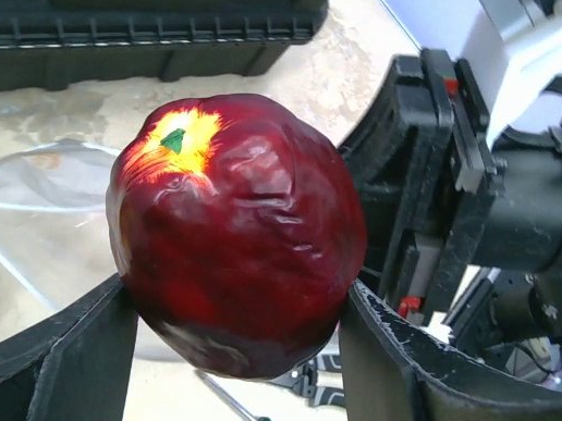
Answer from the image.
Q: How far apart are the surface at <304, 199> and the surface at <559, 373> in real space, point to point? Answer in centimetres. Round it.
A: About 67 cm.
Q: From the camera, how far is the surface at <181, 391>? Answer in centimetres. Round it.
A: Around 41 cm.
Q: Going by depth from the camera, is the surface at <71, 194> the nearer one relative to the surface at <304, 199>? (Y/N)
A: N
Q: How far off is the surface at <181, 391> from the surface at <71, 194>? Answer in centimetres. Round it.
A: They're about 20 cm apart.
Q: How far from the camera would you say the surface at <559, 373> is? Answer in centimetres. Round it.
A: The camera is 63 cm from the surface at <559, 373>.
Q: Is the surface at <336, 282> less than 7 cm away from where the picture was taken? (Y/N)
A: N
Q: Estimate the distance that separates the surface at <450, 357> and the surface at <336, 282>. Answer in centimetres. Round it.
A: Around 4 cm.
